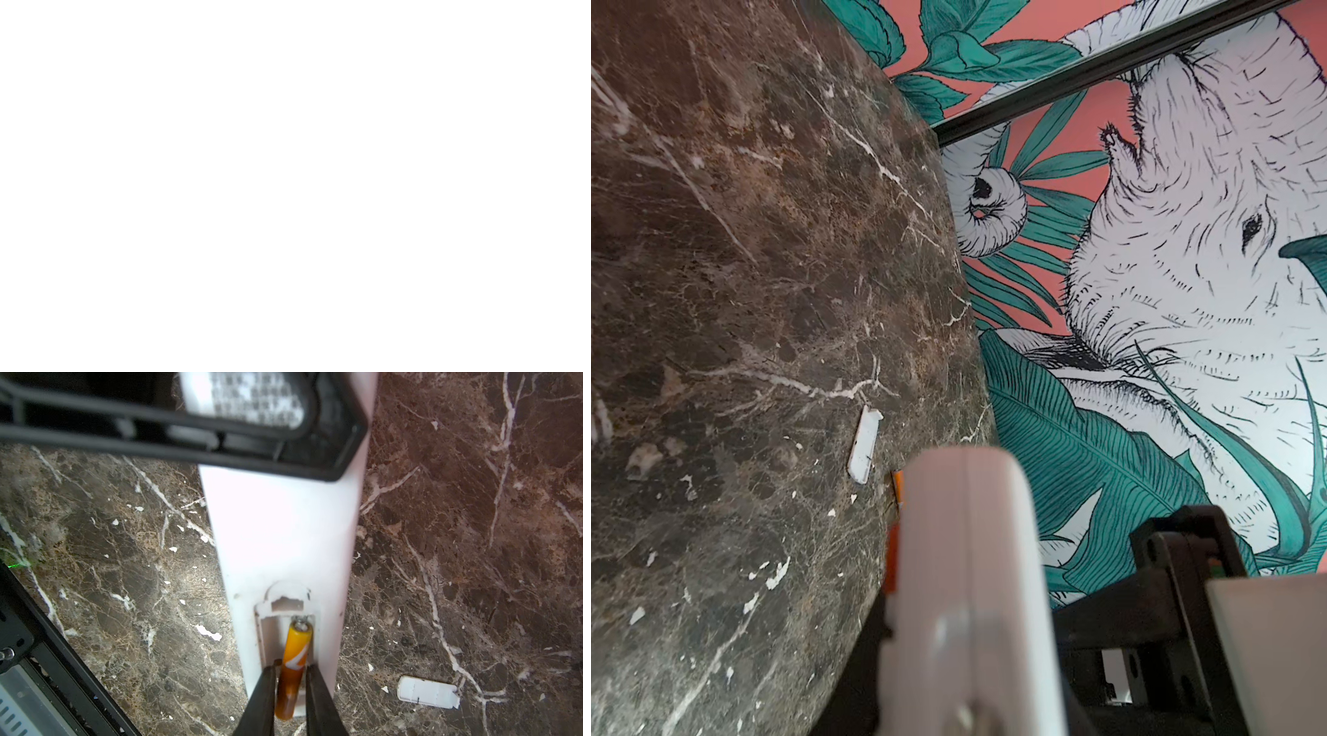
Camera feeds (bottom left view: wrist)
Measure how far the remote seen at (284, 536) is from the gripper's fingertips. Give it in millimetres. 66 mm.
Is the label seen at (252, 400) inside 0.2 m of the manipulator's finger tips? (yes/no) Yes.
